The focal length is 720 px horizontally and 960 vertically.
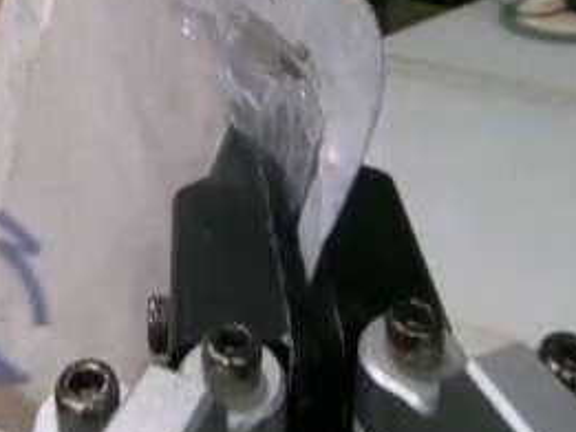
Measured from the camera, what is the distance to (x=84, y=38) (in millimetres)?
154

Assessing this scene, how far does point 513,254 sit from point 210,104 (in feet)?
1.34

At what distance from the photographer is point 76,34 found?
0.15m

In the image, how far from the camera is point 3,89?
0.16m

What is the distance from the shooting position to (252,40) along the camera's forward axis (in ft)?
0.47

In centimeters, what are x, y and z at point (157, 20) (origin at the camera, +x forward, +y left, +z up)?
(15.1, 2.8, 3.2)

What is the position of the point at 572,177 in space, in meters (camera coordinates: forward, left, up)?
(0.593, -0.220, 0.024)

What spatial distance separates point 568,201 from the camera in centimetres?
56.1

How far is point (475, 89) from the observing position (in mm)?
759

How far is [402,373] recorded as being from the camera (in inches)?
3.76

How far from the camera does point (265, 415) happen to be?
0.09 meters

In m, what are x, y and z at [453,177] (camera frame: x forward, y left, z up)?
(0.617, -0.135, 0.025)

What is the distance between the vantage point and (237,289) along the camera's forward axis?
0.10m
